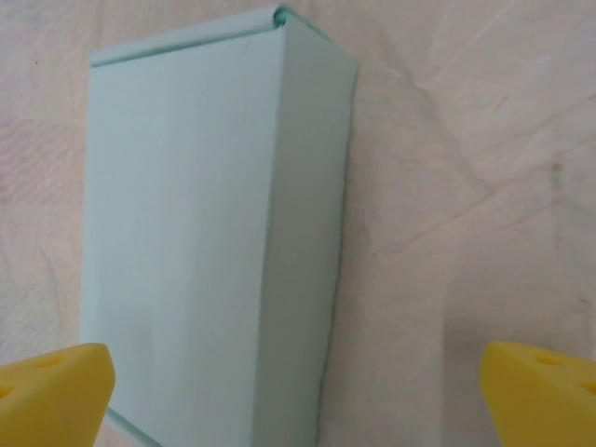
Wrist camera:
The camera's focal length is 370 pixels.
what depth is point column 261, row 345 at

10.6 centimetres.

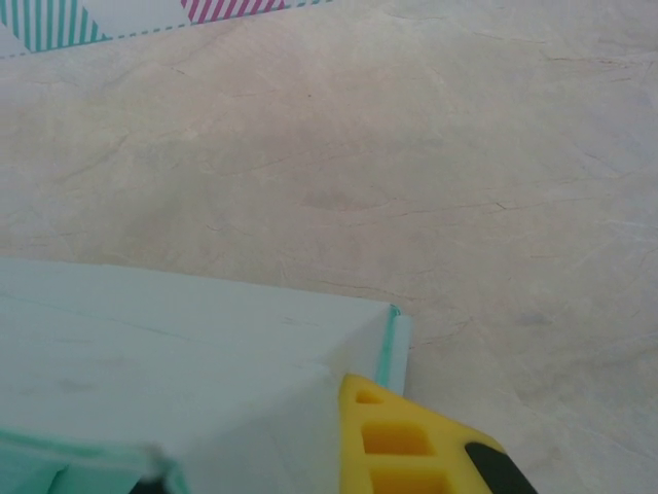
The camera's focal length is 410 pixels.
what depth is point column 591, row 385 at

16.5 centimetres.

